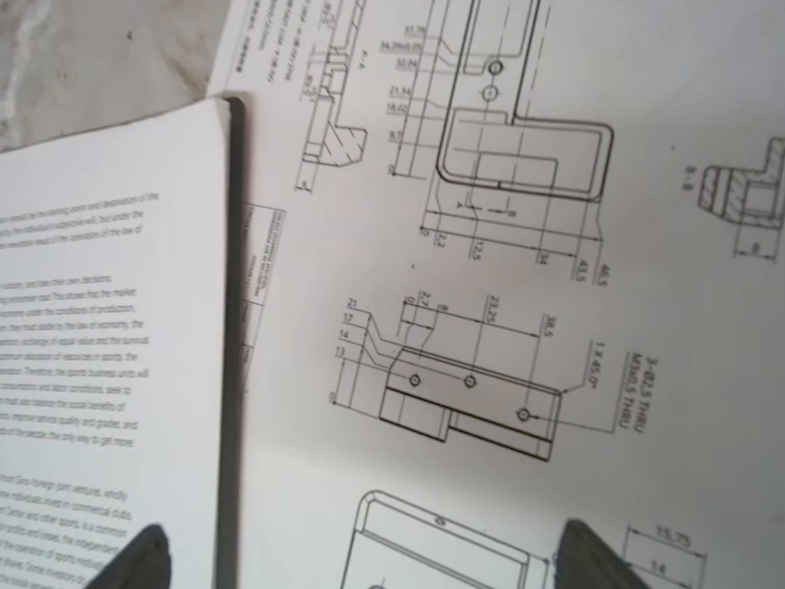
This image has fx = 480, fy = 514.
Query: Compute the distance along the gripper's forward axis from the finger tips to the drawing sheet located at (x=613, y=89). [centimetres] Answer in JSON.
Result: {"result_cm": 7.2}
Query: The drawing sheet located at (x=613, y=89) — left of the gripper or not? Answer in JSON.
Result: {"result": false}
